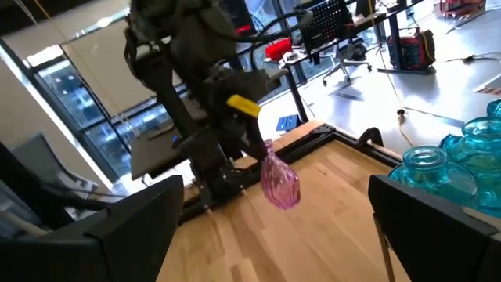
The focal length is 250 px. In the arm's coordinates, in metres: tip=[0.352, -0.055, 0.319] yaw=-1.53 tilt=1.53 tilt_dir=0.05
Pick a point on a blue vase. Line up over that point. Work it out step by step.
Blue vase: pixel (427, 172)
Where the gripper would land: below the picture
Error right in the picture ≈ 0.096 m
Error up in the picture ≈ 0.073 m
Picture right, in the arm's axes = (cos(yaw), sin(yaw)) = (cos(-1.53), sin(-1.53)) = (0.041, -0.999)
Picture up, in the arm's axes = (-sin(yaw), cos(yaw)) = (0.999, 0.041)
Move = error right × picture right + error up × picture up = 0.096 × (0.041, -0.999) + 0.073 × (0.999, 0.041) = (0.077, -0.093) m
Goal = tip + move = (0.352, -0.055) + (0.077, -0.093) = (0.429, -0.148) m
Distance to move = √(0.077² + (-0.093)²) = 0.121 m
Lined up before moving (within 0.02 m)? 0.121 ≥ 0.02, so no
